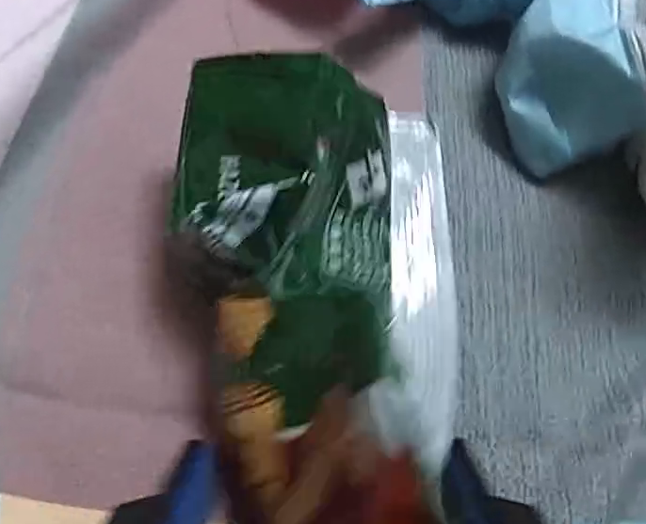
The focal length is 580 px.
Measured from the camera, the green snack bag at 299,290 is 10.9 centimetres away.
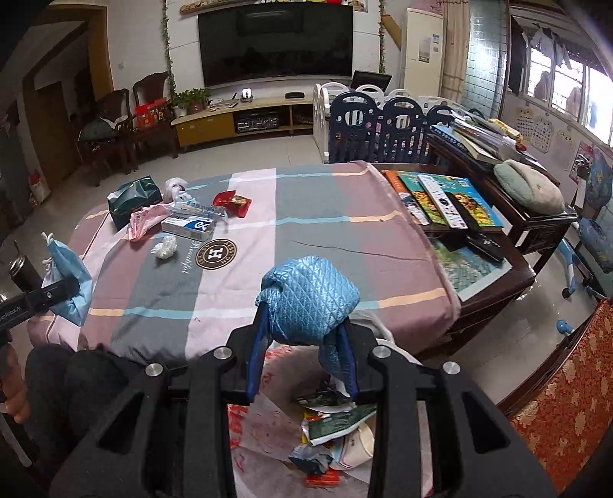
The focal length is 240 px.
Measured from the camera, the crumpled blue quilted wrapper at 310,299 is 10.7 centimetres away.
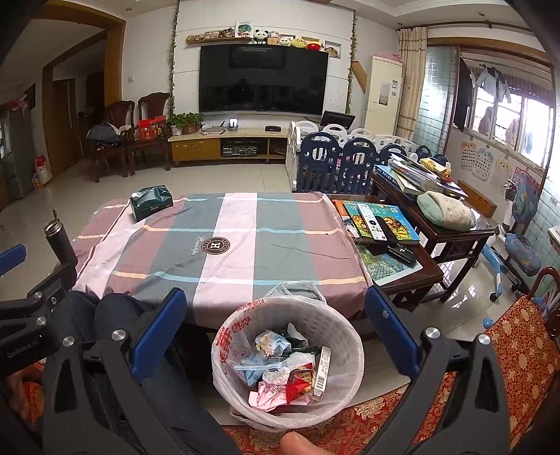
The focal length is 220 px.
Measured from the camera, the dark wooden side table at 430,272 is 54.4 centimetres away.
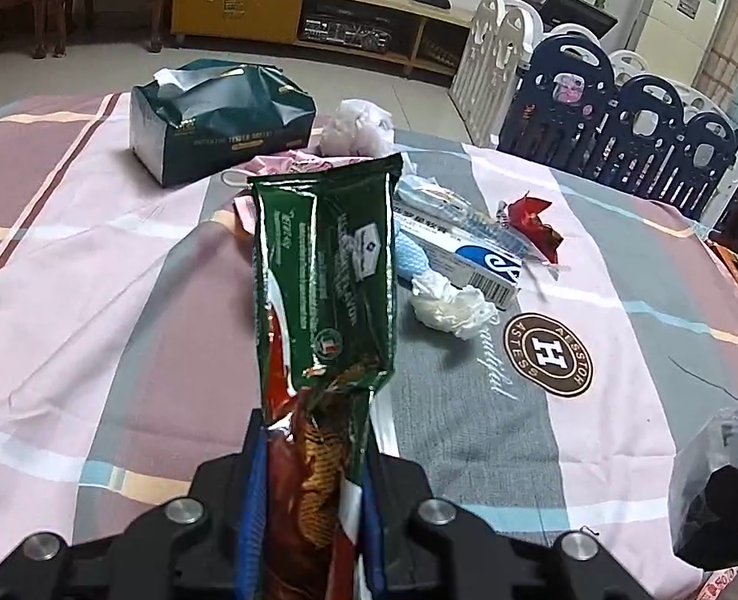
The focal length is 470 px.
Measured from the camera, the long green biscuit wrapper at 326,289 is 12.1 centimetres away.
